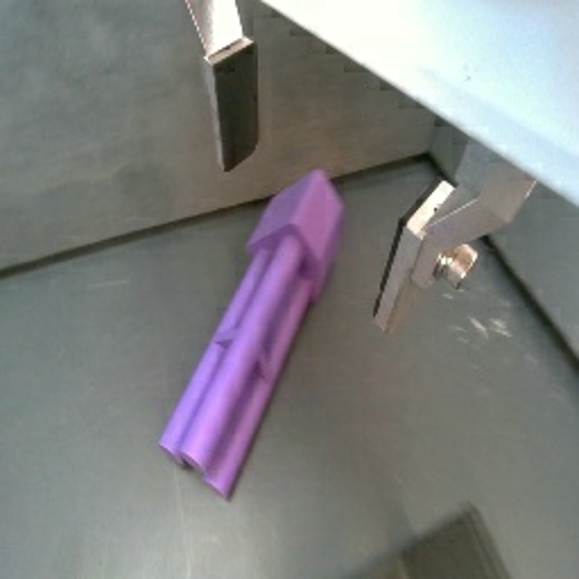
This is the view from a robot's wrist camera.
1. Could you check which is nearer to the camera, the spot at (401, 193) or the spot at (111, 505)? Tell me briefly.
Closer: the spot at (111, 505)
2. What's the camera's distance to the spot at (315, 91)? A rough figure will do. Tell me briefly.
Approximately 28 centimeters.
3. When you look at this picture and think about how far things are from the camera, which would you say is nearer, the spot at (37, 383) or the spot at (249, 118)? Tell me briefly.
Looks like the spot at (249, 118).
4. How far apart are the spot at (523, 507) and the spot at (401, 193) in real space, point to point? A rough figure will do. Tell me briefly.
Somewhere around 19 centimeters.
